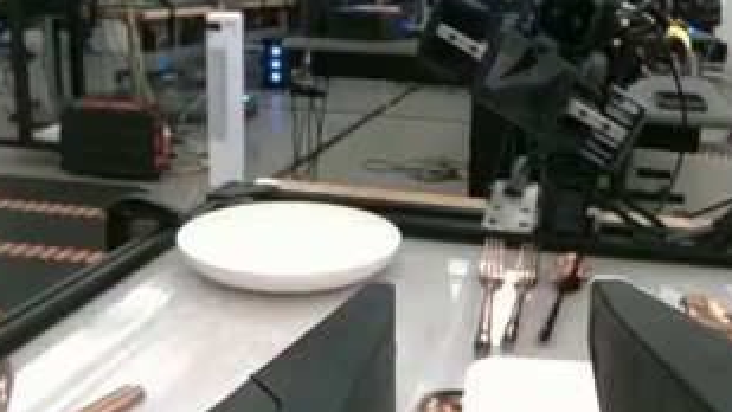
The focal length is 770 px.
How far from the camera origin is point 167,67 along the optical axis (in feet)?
14.25

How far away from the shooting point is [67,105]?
383.0 cm

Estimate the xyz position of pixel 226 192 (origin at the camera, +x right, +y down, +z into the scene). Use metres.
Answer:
(-0.155, -0.015, 0.883)

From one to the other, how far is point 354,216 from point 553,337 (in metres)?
0.27

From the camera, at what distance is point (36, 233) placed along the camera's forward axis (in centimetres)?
301.1

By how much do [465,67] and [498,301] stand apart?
0.19m

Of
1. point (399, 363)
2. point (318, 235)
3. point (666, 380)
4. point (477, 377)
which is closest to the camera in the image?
point (666, 380)

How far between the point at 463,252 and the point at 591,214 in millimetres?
141

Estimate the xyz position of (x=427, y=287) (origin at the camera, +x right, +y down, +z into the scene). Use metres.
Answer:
(0.054, 0.070, 0.660)

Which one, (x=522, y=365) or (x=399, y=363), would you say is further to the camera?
(x=399, y=363)

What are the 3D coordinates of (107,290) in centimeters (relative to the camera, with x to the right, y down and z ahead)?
(-20.9, 6.8, 64.6)

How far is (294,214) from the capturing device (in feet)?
2.61

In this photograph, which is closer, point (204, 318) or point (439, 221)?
point (204, 318)

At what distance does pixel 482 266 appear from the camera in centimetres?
69.9

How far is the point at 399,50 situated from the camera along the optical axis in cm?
143.0

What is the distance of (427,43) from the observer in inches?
24.08

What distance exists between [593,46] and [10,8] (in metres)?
3.77

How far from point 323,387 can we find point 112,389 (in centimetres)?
46.4

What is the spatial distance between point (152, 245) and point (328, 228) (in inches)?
6.42

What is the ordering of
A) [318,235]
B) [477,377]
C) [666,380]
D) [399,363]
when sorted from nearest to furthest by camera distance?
1. [666,380]
2. [477,377]
3. [399,363]
4. [318,235]

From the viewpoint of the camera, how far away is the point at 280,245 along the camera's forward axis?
2.393ft

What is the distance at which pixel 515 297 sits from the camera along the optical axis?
637 mm

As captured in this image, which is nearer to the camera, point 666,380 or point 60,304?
point 666,380
